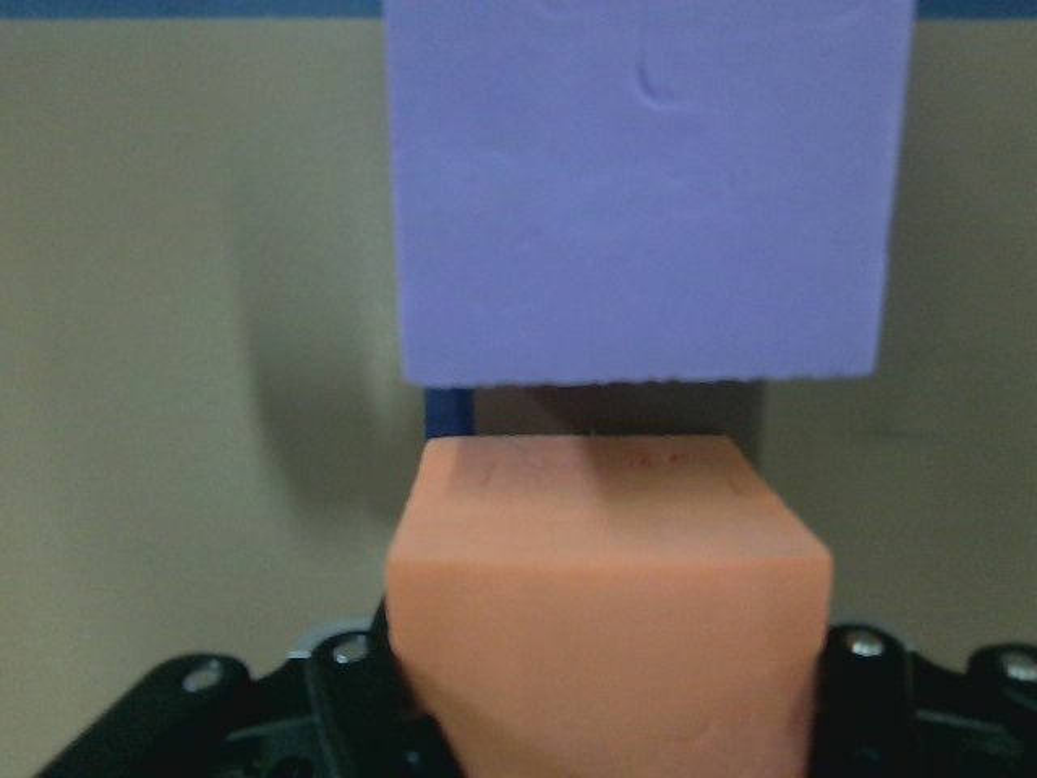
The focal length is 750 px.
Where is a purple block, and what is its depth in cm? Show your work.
Pixel: (648, 185)
Edges: (394, 193), (893, 193)
Apparent span = 893 - 394 = 499 px
True span ≈ 6.0 cm
Depth = focal length × true span / apparent span = 750 × 6.0 / 499 = 9.0 cm
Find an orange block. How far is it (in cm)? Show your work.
Pixel: (610, 600)
Edges: (388, 607), (828, 607)
Apparent span = 828 - 388 = 440 px
True span ≈ 6.2 cm
Depth = focal length × true span / apparent span = 750 × 6.2 / 440 = 10.6 cm
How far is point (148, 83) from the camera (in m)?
0.143
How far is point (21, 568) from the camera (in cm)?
16.2
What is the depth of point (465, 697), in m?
0.108
